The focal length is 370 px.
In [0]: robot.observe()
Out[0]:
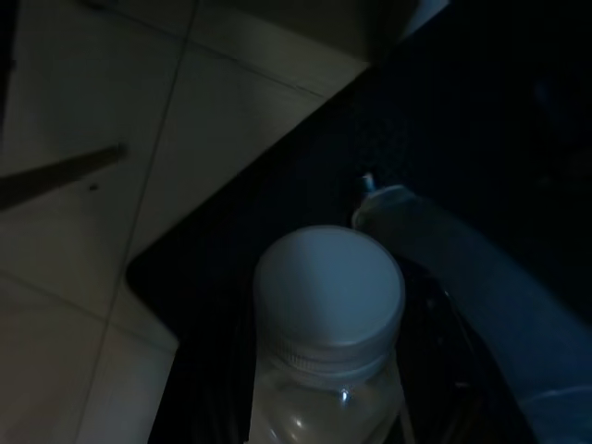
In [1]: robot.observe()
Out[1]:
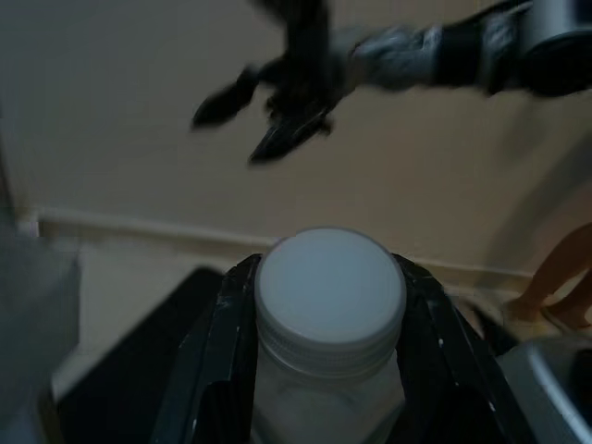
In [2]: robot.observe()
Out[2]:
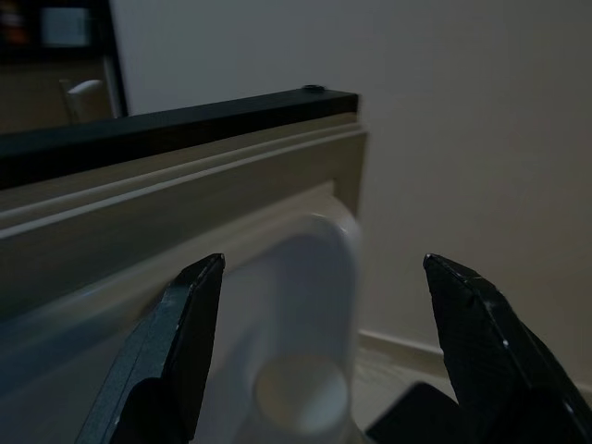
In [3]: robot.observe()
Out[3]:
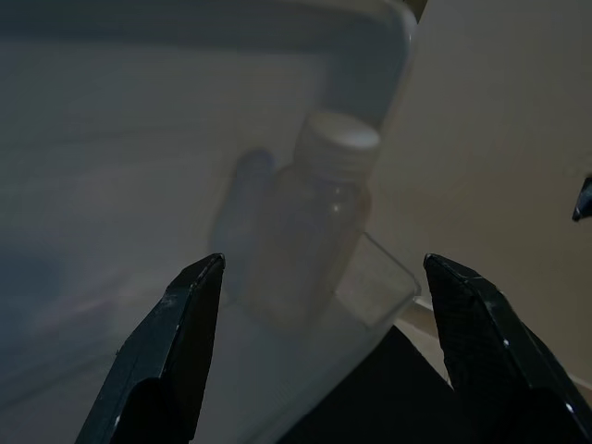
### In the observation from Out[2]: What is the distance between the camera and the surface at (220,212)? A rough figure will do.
15 cm

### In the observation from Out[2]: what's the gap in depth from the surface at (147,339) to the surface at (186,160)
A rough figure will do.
7 cm

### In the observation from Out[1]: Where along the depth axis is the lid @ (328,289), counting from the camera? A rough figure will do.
8 cm

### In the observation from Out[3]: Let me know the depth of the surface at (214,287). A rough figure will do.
10 cm

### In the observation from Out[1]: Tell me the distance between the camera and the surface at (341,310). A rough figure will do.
8 cm

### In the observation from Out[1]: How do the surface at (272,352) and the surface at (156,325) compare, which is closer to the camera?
the surface at (272,352)

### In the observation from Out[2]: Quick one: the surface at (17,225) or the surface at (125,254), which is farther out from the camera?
the surface at (125,254)

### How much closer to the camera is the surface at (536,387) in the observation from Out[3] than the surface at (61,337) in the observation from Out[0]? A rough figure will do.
72 cm

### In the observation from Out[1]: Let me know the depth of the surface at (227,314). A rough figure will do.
8 cm

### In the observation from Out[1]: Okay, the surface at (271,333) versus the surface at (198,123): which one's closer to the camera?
the surface at (271,333)

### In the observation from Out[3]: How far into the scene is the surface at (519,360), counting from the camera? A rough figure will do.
7 cm

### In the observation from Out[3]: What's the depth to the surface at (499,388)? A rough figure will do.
7 cm

